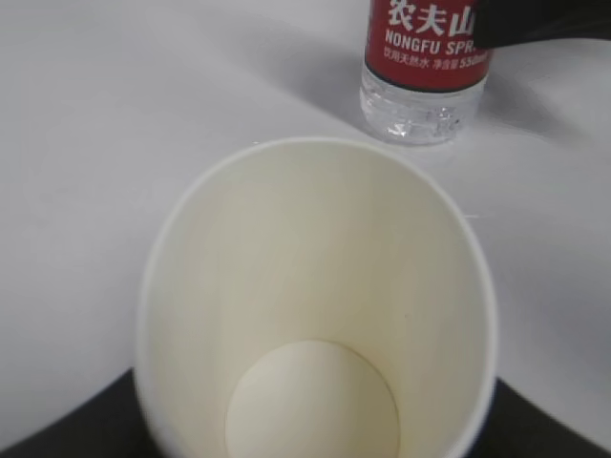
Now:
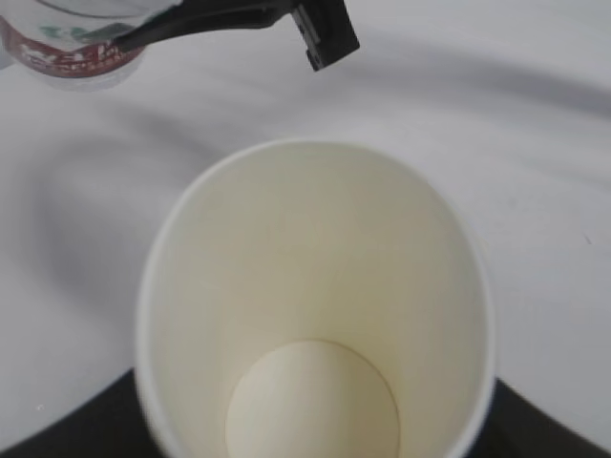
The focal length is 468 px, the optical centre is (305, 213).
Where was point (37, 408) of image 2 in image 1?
[155, 168]
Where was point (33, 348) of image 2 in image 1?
[156, 131]
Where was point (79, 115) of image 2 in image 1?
out of view
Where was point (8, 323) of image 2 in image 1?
[137, 113]
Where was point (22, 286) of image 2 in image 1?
[151, 92]
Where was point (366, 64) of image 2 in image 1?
out of view
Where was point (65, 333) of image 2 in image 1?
[182, 125]
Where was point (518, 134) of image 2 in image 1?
out of view
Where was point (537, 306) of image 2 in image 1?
out of view
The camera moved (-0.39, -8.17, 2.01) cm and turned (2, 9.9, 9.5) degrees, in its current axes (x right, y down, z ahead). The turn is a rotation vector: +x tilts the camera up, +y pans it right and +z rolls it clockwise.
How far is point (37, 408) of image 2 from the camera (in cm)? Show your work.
Match in image 1: (155, 168)
Lens distortion: small
Corrected for the turn = (155, 168) rotated by (-2, -9.9, -9.5) degrees = (56, 216)
Disparity in y = 216 - 408 = -192 px
Pixels from centre = 216 - 213 = 3 px
Depth = (focal length × move down - pixels from centre × move ahead) / disparity = (468 × (-8.17) - 3 × 2.01) / (-192) = (-3823.56 - 6.03) / (-192) = -3829.59 / (-192) = 19.9 cm
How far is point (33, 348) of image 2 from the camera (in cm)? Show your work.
Match in image 1: (156, 131)
Lens distortion: small
Corrected for the turn = (156, 131) rotated by (-2, -9.9, -9.5) degrees = (51, 177)
Disparity in y = 177 - 348 = -171 px
Pixels from centre = 177 - 213 = -36 px
Depth = (focal length × move down - pixels from centre × move ahead) / disparity = (468 × (-8.17) - (-36) × 2.01) / (-171) = (-3823.56 - (-72.36)) / (-171) = -3751.2 / (-171) = 21.9 cm
